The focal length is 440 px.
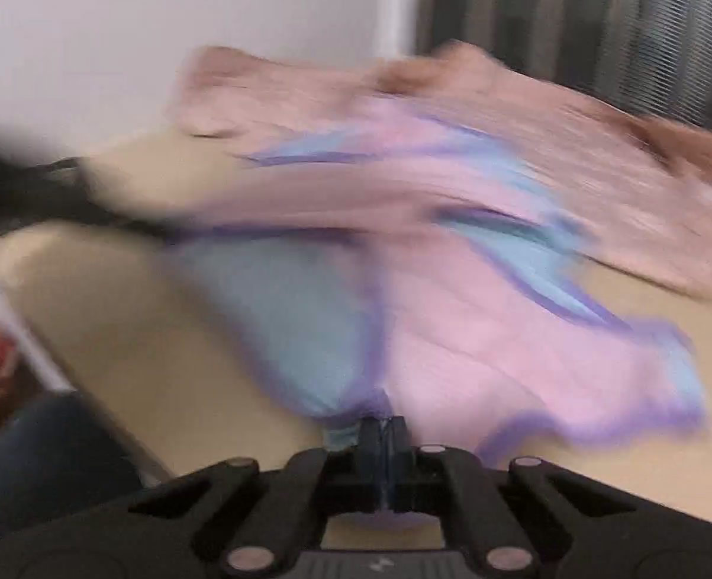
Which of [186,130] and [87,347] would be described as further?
[186,130]

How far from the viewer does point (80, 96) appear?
1.511ft

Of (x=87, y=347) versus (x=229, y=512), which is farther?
(x=87, y=347)

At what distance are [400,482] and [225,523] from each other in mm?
41

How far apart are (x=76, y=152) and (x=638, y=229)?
2.168 ft

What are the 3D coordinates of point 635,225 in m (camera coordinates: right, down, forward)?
(0.249, -0.063, 0.336)

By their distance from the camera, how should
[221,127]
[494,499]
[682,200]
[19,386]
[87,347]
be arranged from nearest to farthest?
[494,499] → [87,347] → [682,200] → [221,127] → [19,386]

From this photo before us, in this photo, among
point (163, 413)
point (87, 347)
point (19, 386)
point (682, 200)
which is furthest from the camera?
point (19, 386)

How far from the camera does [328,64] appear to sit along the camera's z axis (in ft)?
2.752

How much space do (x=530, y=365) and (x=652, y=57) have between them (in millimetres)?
777

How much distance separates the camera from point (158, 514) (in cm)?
6.7

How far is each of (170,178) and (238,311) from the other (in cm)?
25.0

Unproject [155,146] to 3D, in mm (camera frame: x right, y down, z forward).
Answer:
(-256, -185, 501)

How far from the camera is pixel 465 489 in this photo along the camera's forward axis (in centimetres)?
7.4

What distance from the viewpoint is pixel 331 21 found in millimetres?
787

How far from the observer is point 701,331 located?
0.771 ft

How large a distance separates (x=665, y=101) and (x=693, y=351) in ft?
2.184

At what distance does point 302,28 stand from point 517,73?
0.415 meters

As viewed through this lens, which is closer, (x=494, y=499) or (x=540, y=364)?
(x=494, y=499)

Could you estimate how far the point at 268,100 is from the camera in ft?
2.029

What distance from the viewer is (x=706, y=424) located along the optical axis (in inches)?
6.78

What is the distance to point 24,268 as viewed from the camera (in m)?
0.286

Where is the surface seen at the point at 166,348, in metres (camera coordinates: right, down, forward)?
(-0.101, 0.029, 0.217)
